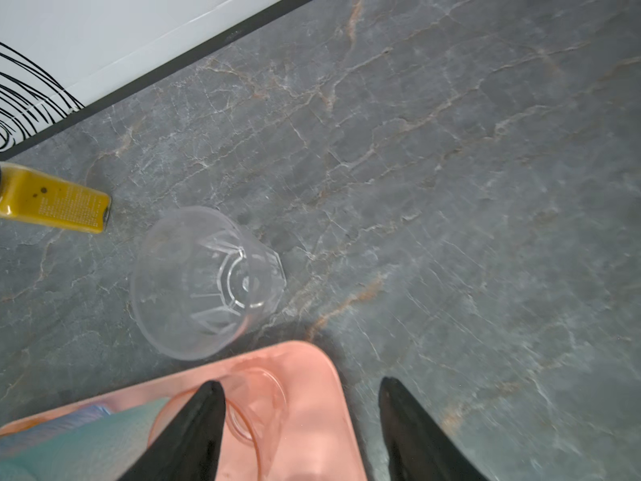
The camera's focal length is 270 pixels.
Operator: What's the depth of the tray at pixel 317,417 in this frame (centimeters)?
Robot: 21.2 centimeters
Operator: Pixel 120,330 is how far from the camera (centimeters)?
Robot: 25.9 centimeters
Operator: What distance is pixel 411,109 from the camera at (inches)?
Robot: 9.2 inches
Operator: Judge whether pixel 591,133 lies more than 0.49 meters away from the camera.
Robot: no
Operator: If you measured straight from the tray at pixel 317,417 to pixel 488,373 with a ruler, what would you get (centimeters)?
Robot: 12.8 centimeters
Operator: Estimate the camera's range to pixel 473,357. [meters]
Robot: 0.203 meters
